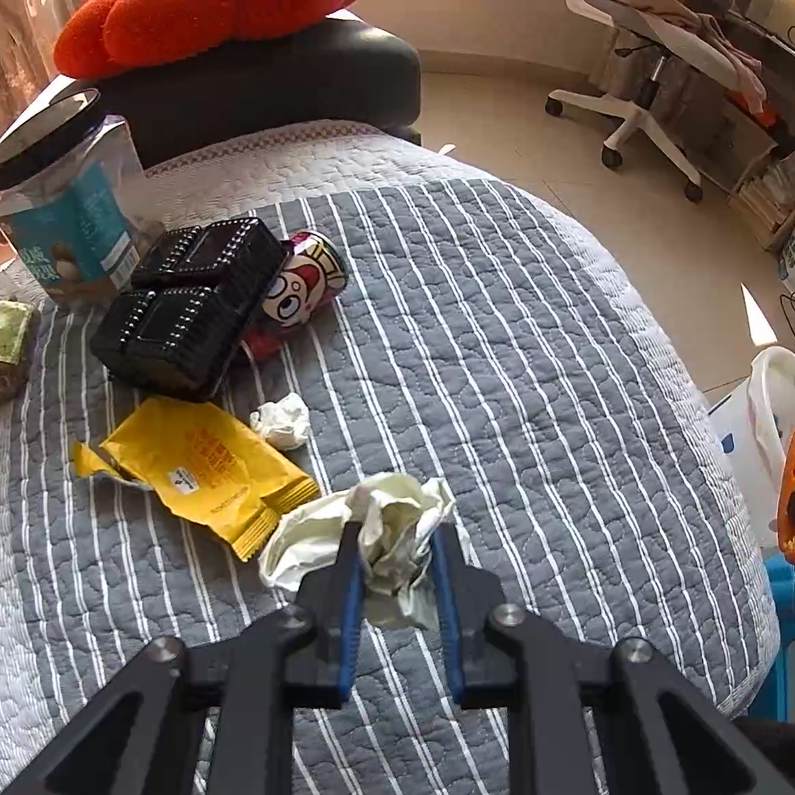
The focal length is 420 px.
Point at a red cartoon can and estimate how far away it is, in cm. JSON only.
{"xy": [295, 295], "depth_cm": 23.7}
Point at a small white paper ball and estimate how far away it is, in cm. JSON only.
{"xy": [282, 422], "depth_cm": 23.1}
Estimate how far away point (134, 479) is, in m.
0.20
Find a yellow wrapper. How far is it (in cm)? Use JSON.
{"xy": [203, 467], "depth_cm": 21.9}
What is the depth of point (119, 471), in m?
0.21
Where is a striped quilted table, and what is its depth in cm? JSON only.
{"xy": [520, 357], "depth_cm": 27.7}
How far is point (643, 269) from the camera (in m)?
0.74
